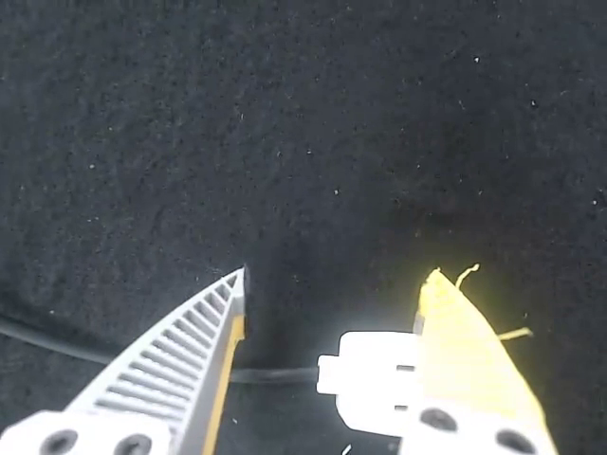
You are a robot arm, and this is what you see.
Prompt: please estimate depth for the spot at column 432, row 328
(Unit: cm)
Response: About 10.3 centimeters.

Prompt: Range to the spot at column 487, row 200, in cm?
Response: Its depth is about 16.4 centimeters.

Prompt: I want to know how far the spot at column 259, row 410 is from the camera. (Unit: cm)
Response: The camera is 14.2 centimeters from the spot at column 259, row 410.

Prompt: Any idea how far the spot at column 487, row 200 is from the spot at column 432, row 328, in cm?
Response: Estimated: 8.1 centimeters.

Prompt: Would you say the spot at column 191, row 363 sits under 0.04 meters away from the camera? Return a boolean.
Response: False

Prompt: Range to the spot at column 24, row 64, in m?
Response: Its depth is about 0.144 meters.

